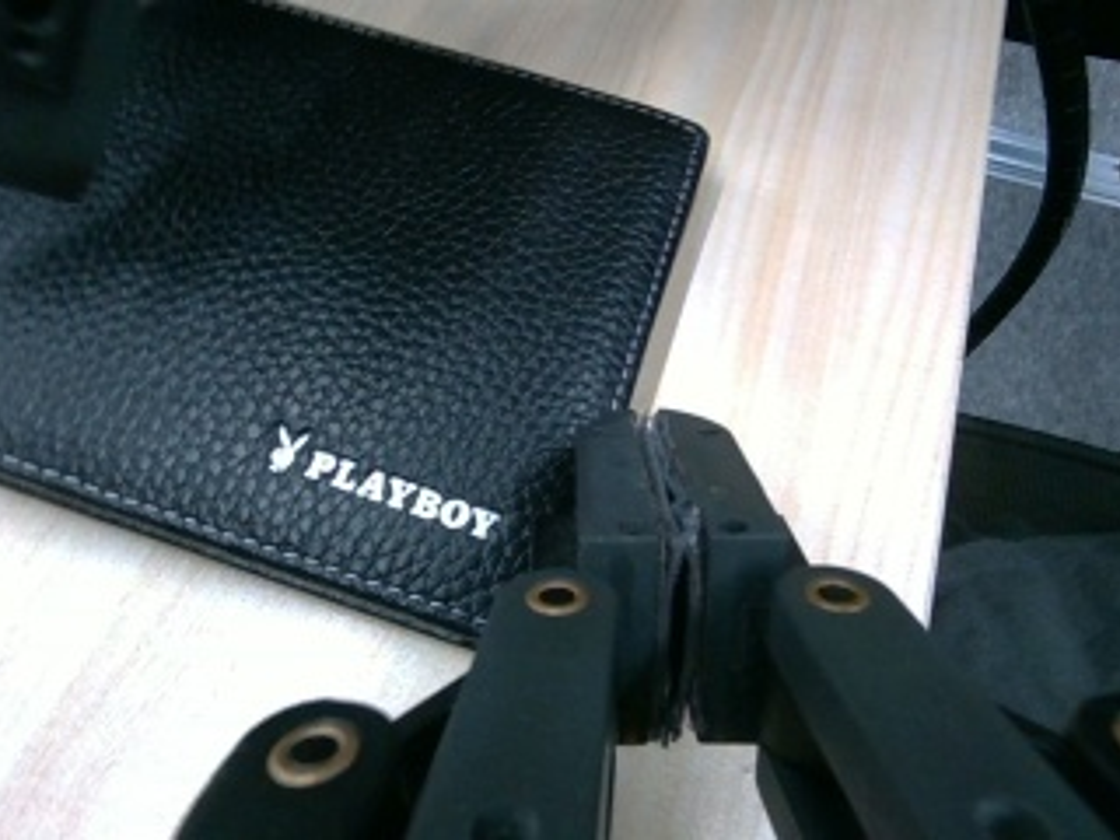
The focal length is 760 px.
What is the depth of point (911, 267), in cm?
14.5
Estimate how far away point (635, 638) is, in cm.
7.3
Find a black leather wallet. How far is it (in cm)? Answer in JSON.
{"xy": [281, 355], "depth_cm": 11.5}
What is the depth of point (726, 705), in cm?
7.5
